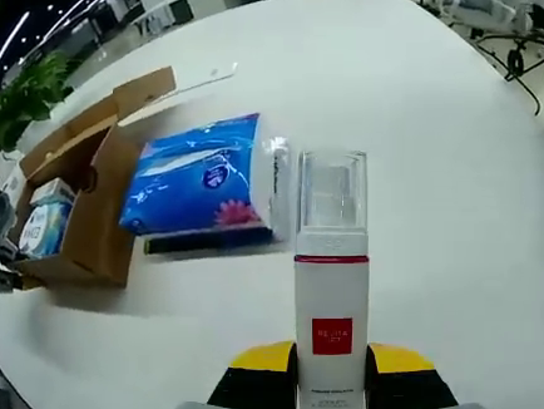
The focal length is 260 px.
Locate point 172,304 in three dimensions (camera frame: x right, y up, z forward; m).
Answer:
(-0.093, -0.086, 0.215)

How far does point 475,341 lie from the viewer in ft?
0.421

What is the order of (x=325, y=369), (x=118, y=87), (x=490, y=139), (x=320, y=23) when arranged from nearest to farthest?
1. (x=325, y=369)
2. (x=490, y=139)
3. (x=118, y=87)
4. (x=320, y=23)

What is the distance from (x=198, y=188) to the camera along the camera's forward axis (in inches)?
7.61

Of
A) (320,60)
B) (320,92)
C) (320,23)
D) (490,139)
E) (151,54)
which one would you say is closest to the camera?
(490,139)

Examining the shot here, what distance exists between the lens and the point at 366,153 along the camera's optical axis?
243 mm

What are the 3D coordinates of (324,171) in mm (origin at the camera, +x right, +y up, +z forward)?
(19, 12, 96)

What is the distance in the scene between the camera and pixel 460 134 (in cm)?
22.8

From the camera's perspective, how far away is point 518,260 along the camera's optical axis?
145 millimetres

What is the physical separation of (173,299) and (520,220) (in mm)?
328

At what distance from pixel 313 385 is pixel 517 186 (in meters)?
0.261

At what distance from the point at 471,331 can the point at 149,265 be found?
0.959ft

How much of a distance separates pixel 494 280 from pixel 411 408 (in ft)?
0.536

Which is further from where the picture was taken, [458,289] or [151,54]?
[151,54]

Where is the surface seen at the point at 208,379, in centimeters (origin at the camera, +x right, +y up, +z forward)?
(-5.7, -13.4, 17.2)

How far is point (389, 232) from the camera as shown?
0.195 metres

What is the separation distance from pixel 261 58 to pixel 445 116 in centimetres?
32.2

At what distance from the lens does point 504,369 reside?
0.107m

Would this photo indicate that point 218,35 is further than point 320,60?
Yes

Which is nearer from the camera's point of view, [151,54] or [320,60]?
[320,60]

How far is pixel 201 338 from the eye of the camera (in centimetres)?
19.2

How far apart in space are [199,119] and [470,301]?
14.91 inches

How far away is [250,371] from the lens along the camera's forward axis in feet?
0.259
